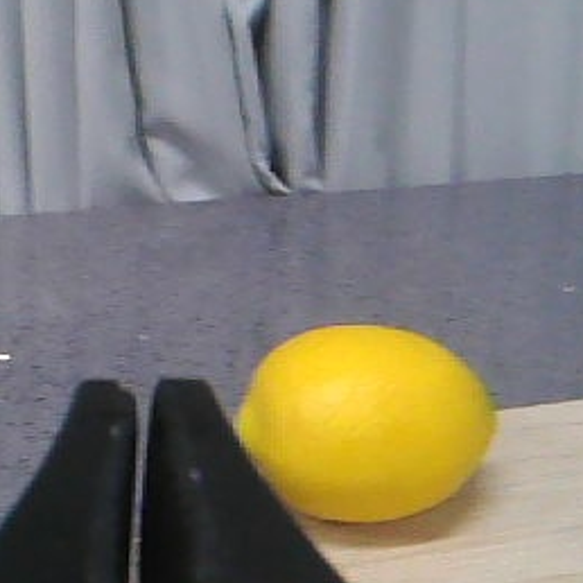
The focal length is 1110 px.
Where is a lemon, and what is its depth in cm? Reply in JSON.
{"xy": [367, 421], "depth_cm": 35.6}
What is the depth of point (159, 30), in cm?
72.6
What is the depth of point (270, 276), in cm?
63.9
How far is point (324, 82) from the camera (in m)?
0.771
